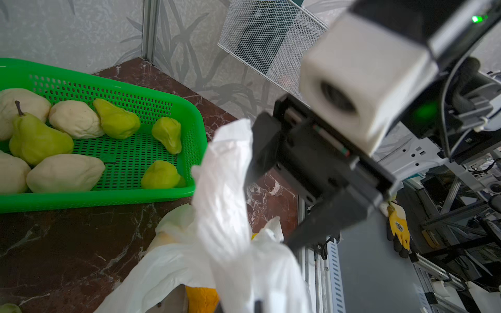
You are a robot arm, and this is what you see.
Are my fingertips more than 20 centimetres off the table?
Yes.
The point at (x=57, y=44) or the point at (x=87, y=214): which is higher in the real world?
The point at (x=57, y=44).
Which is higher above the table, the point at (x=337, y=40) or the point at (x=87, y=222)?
The point at (x=337, y=40).
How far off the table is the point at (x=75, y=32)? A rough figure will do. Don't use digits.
Nine centimetres.
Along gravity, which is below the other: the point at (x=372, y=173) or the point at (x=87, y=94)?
The point at (x=87, y=94).
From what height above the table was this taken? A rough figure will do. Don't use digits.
Thirty-nine centimetres.
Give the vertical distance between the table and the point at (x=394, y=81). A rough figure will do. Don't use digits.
Thirty-nine centimetres.
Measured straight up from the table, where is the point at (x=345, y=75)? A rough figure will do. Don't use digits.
Thirty-eight centimetres.
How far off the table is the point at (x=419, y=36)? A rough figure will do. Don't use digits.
Forty centimetres.
